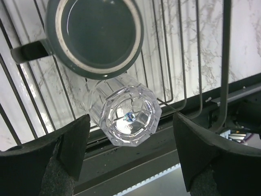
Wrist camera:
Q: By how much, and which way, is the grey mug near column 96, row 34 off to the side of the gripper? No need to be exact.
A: Left by 3 cm.
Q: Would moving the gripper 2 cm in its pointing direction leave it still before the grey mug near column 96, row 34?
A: Yep.
